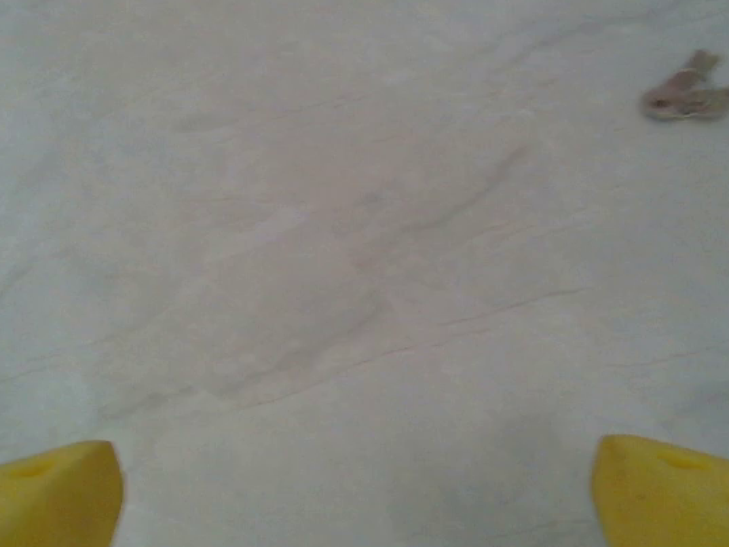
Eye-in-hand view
Please compare the spot at column 596, row 76 and the spot at column 515, row 530 and say which is nearer to the camera. Pretty sure it's the spot at column 515, row 530.
Please compare the spot at column 621, row 512 and the spot at column 507, row 116 and say which is nearer to the camera. Pretty sure it's the spot at column 621, row 512.
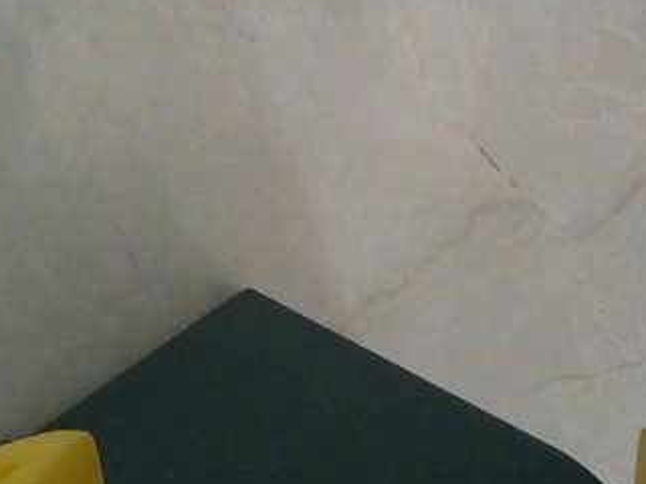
Please compare the spot at column 330, row 1 and the spot at column 626, row 45 and say which is nearer to the camera. Pretty sure it's the spot at column 330, row 1.
Please compare the spot at column 233, row 257 and the spot at column 398, row 420 and say which is nearer to the camera. Pretty sure it's the spot at column 398, row 420.
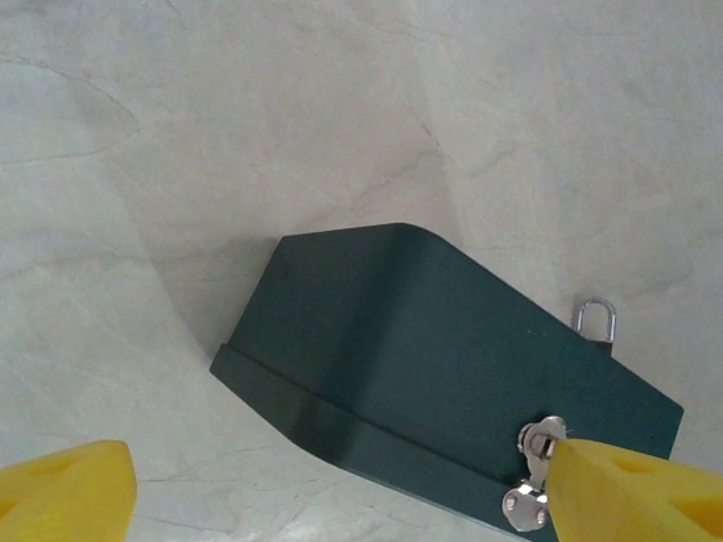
Please compare the spot at column 664, row 325 and the spot at column 350, row 437 and say which is nearer to the camera. Pretty sure it's the spot at column 350, row 437.
Please compare the spot at column 285, row 286 and the spot at column 409, row 231 and say which is nearer to the camera. Pretty sure it's the spot at column 409, row 231.
